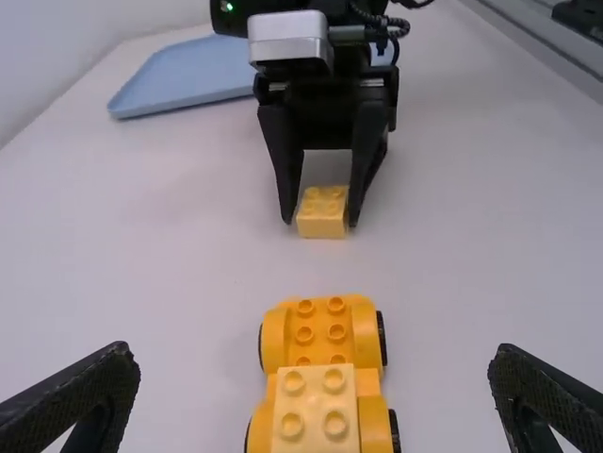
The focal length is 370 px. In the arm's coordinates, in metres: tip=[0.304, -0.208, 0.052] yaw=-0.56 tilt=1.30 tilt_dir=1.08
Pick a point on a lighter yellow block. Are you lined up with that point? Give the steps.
Lighter yellow block: at (316, 411)
Spot straight below the gripper: (345, 435)
Gap right in the image ≈ -0.011 m
Gap up in the image ≈ 0.010 m
Image right, in the arm's axes = (cos(yaw), sin(yaw)) = (cos(-0.56), sin(-0.56)) = (0.847, -0.531)
Image up, in the arm's axes = (-sin(yaw), cos(yaw)) = (0.531, 0.847)
Move = gap right · image right + gap up · image up = -0.011 · (0.847, -0.531) + 0.010 · (0.531, 0.847) = (-0.004, 0.014) m
Target = tip + move = (0.304, -0.208) + (-0.004, 0.014) = (0.300, -0.194) m
Distance to move = √((-0.004)² + 0.014²) = 0.015 m
Lined up (within 0.02 m)? 0.015 < 0.02, so yes
